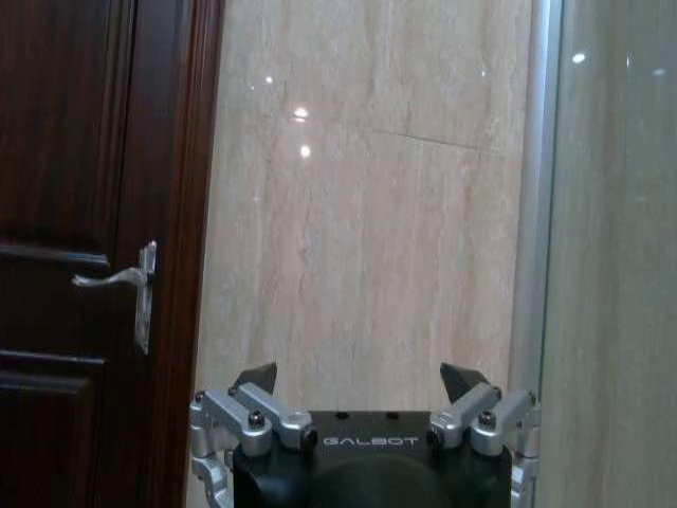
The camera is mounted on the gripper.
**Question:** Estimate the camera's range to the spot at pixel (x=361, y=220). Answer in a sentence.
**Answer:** I'd estimate 0.523 meters.

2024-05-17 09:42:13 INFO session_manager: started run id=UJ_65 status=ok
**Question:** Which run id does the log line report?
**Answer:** UJ_65

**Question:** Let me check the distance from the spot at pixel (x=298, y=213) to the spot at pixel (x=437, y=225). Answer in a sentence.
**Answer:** I get 0.214 meters.

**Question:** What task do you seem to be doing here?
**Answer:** Possibly getting ready to open a door.

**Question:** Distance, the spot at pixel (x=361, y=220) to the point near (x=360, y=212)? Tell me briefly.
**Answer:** Looks like 0.010 meters.

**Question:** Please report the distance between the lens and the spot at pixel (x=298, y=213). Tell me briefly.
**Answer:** Close to 0.518 meters.

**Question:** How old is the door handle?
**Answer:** I can't tell the handle's age from a photo.

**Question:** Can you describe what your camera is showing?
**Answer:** My open gripper is in front of a shiny, beige stone-look wall, with a dark panelled door and its silver handle on the left and a metal strip beside a glassy panel on the right.

